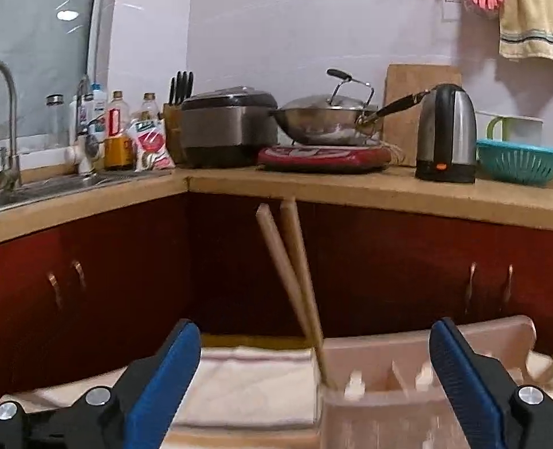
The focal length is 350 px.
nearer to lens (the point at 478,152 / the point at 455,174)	The point at 455,174.
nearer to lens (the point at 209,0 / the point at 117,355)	The point at 117,355.
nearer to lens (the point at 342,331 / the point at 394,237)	The point at 394,237.
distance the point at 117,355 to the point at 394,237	65.2 cm.
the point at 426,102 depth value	69.8 cm.
